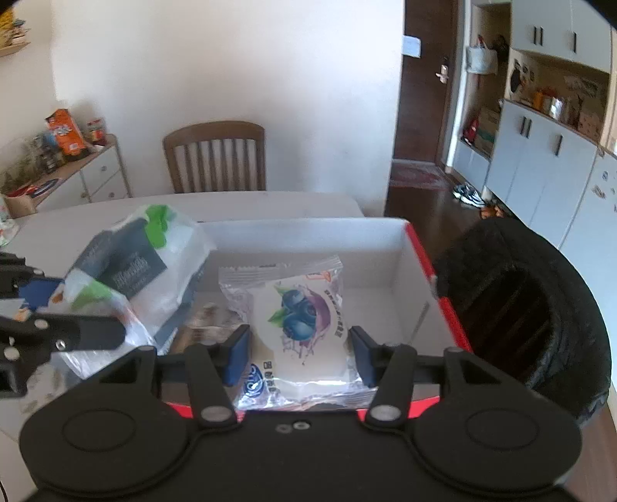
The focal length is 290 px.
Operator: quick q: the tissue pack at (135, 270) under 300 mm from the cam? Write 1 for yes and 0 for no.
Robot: 1
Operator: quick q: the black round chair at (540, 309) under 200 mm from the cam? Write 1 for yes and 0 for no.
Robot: 0
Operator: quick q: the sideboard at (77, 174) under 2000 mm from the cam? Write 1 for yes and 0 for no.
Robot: 1
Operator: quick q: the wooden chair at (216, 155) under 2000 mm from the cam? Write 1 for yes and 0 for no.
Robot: 1
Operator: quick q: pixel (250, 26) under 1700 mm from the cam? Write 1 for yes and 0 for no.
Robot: 1
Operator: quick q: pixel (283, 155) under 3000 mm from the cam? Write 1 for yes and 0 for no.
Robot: 1
